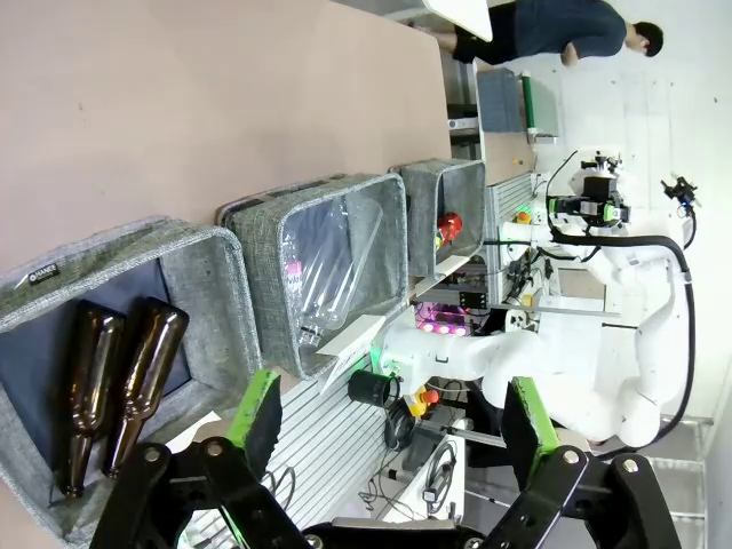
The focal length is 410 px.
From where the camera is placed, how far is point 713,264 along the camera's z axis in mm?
2559

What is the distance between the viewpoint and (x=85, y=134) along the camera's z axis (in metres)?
0.326

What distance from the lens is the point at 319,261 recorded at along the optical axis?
640 millimetres

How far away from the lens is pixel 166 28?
376 mm

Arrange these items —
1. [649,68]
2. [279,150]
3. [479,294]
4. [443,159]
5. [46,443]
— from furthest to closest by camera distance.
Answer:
[649,68]
[479,294]
[443,159]
[279,150]
[46,443]

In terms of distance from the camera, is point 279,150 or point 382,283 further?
point 382,283

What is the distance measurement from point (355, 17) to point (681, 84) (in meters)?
3.215

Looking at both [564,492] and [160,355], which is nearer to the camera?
[564,492]

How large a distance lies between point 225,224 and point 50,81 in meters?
0.269

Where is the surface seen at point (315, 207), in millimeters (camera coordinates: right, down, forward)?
(-77, -110, 617)

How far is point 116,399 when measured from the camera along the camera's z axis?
0.355 m

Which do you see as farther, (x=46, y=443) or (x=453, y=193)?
(x=453, y=193)

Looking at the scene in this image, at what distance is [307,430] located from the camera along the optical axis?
857mm

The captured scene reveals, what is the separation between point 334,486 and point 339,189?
2.556 feet

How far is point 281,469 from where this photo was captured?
79.2 centimetres

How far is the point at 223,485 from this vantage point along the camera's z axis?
0.096m

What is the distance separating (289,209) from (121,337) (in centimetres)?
22.7

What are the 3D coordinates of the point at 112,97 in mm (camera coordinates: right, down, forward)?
(-262, -189, 343)

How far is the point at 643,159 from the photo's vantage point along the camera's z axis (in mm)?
2731

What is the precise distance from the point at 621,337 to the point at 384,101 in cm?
329.5

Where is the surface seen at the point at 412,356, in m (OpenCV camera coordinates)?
(0.116, 0.190, 1.027)

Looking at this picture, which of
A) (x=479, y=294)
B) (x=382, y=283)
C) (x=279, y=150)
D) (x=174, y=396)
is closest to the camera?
(x=174, y=396)

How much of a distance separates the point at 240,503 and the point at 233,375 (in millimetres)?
396
